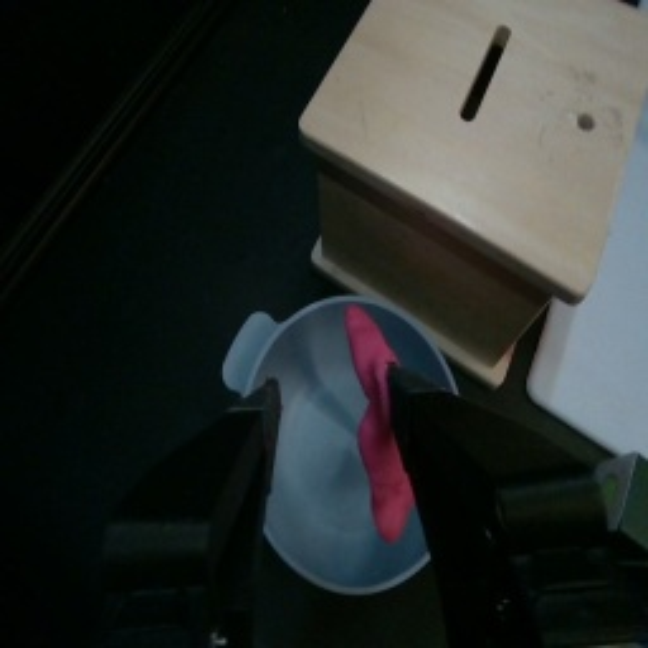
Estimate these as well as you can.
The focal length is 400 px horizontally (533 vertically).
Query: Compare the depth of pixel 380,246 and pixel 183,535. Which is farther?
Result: pixel 380,246
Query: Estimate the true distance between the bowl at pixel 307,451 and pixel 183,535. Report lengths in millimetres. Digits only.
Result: 187
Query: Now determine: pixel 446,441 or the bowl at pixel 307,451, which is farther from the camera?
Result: bowl at pixel 307,451
